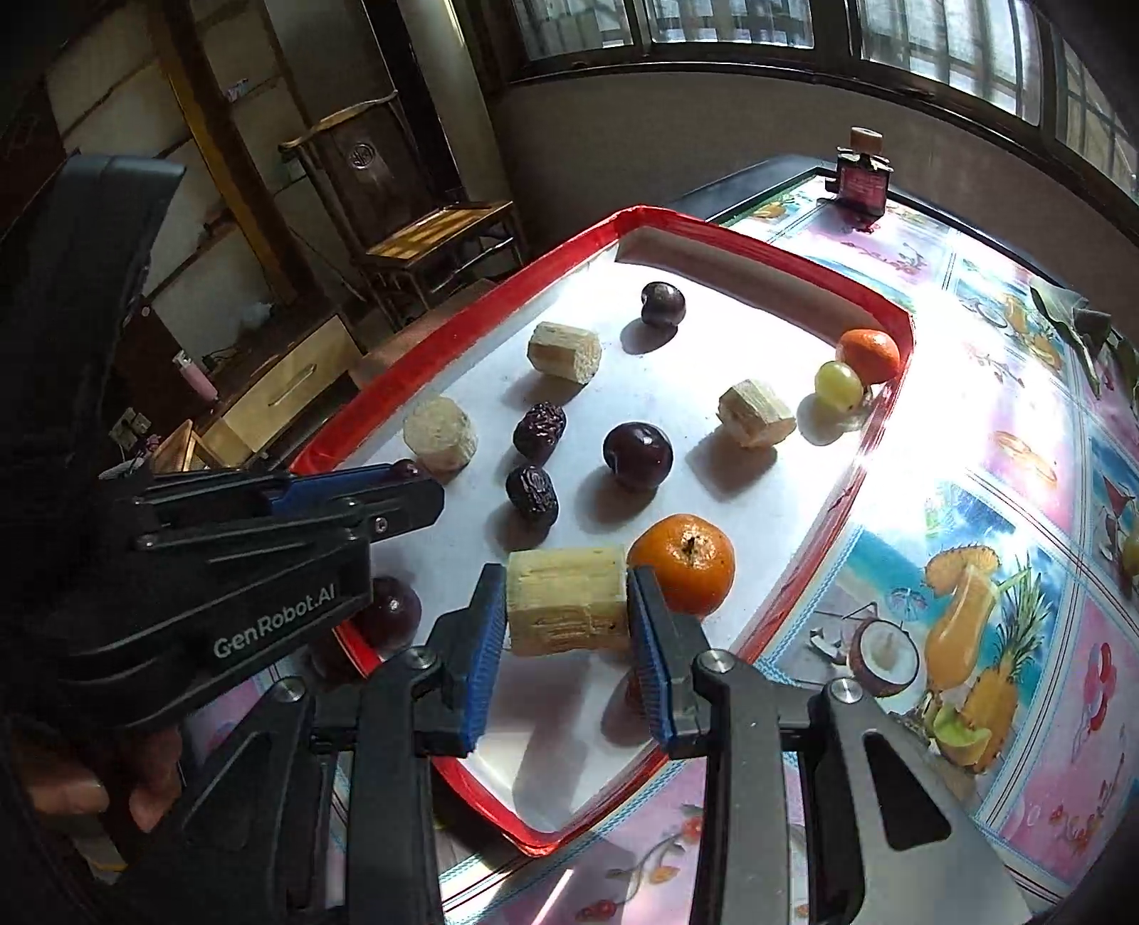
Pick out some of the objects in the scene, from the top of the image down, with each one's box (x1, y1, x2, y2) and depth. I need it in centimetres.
wooden chair: [280, 92, 525, 329]; 113.0 cm
glass bottle: [827, 127, 893, 218]; 28.8 cm
red and white tray: [293, 206, 913, 855]; 21.9 cm
dark purple plum: [641, 282, 686, 329]; 21.5 cm
wooden drawer cabinet: [202, 315, 361, 466]; 132.2 cm
green grape: [814, 361, 864, 413]; 17.0 cm
dried red date: [513, 402, 567, 465]; 18.6 cm
dark purple plum: [603, 422, 673, 491]; 16.5 cm
dark purple plum: [390, 458, 422, 480]; 16.3 cm
dried red date: [505, 465, 559, 529]; 16.8 cm

